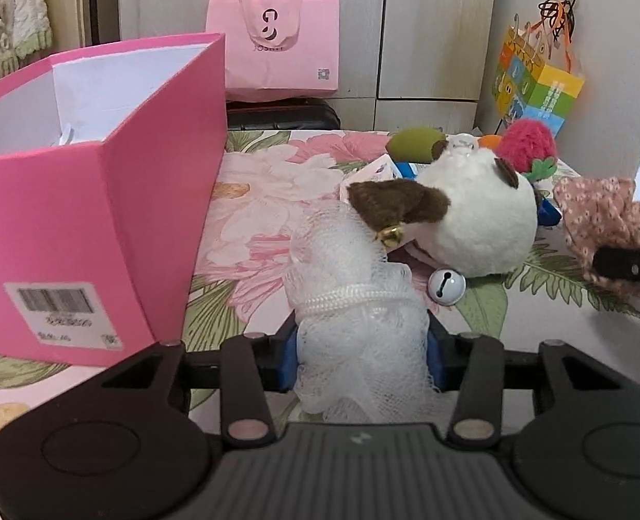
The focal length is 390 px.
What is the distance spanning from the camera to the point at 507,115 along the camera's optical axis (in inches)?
29.61

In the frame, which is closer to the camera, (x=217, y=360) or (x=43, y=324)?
(x=217, y=360)

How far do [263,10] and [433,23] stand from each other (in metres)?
0.476

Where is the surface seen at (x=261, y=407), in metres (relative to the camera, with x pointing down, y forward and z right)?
(0.028, 0.070, -0.012)

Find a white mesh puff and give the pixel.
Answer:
(354,318)

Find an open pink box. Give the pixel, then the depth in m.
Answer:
[80,199], 0.103 m

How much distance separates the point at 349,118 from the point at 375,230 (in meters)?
0.975

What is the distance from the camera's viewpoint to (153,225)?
152 millimetres

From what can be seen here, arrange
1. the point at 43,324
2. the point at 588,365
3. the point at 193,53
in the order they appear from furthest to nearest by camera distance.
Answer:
1. the point at 193,53
2. the point at 43,324
3. the point at 588,365

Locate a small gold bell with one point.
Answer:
(389, 235)

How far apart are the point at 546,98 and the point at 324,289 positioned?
2.488 ft

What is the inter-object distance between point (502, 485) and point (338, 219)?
0.360 feet

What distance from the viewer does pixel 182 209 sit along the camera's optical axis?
0.199 meters

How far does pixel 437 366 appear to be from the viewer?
4.12 inches

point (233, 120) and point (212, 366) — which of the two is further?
point (233, 120)

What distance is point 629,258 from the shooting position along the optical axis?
15.0 cm

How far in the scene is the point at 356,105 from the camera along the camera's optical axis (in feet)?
3.321

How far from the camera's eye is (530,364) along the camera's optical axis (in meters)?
0.085

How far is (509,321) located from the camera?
0.632 feet

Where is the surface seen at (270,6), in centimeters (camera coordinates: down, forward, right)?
(-56.9, 73.8, -12.7)

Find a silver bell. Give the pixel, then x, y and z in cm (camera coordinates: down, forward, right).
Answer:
(446,287), at (1.5, 19.5, 6.6)
